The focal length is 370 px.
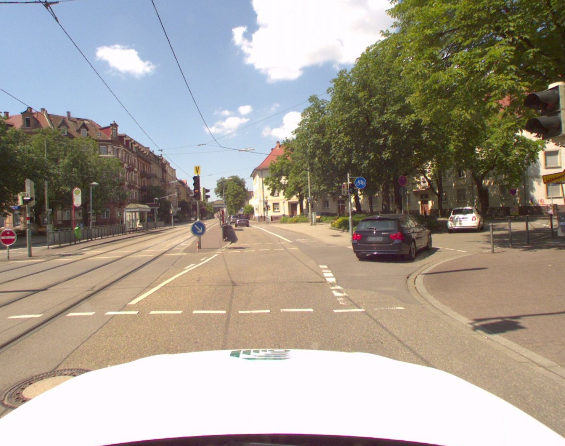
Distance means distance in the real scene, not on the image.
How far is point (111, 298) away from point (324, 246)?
1181 centimetres

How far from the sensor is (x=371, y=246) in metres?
11.1

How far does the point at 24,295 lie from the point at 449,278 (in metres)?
9.16

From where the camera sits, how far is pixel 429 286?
773cm

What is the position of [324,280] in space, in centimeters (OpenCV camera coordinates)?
(94, 131, 870)

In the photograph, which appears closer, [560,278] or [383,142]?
[560,278]

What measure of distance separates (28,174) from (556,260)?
120 ft

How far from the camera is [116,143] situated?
215 feet

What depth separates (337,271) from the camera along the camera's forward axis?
9.82m

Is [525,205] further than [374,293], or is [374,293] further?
[525,205]

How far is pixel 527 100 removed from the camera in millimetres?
4295

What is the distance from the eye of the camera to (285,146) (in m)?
64.9

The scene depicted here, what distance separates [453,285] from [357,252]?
12.3 ft

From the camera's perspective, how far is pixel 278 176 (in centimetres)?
6459

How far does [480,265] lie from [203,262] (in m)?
7.98

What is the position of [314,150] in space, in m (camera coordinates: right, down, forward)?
(2.14, -5.01, 25.89)

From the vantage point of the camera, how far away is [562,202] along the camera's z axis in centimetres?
3915

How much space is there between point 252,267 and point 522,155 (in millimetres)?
33716

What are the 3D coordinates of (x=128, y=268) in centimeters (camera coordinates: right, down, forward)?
(-483, 140, 1123)

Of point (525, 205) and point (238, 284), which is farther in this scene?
point (525, 205)

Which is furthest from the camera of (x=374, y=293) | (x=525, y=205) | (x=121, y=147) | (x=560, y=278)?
(x=121, y=147)

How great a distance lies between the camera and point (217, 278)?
350 inches

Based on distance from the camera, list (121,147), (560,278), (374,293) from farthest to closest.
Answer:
(121,147) → (560,278) → (374,293)
